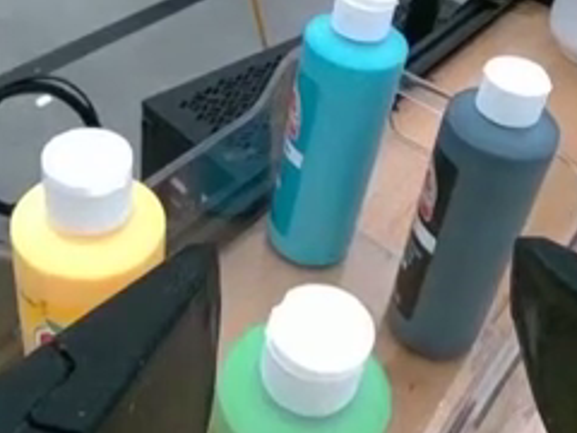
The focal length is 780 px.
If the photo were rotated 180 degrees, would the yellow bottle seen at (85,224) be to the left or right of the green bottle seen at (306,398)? Right.
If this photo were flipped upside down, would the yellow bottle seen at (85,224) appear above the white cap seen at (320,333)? No.
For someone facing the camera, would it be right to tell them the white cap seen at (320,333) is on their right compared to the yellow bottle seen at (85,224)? No.
